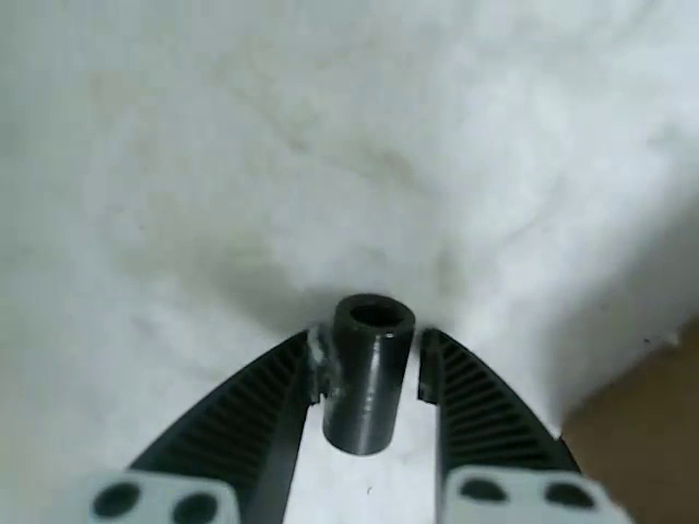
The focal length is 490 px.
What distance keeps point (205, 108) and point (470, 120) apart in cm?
5.7

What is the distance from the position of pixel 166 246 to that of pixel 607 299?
0.109 meters

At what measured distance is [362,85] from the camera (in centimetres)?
10.5

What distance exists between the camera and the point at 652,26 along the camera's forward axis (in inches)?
3.89

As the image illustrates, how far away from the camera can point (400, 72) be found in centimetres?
10.4

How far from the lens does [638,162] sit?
0.110m

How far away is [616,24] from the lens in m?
0.099

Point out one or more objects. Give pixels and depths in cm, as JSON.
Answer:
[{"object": "upright black sleeve", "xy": [368, 377], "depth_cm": 11.6}, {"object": "box", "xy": [650, 448], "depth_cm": 11.4}]

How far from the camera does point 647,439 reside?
11.7 centimetres

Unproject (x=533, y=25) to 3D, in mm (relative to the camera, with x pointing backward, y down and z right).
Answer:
(-99, -48, 35)

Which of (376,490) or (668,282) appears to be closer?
(668,282)

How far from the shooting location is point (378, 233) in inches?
4.71

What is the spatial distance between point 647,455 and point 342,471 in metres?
0.084

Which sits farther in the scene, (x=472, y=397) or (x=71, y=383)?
(x=71, y=383)

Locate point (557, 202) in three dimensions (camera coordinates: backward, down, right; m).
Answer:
(-0.114, -0.014, 0.046)

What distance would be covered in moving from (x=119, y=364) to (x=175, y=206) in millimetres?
49

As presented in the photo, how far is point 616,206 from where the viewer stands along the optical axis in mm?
114

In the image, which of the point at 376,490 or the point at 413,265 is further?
the point at 376,490
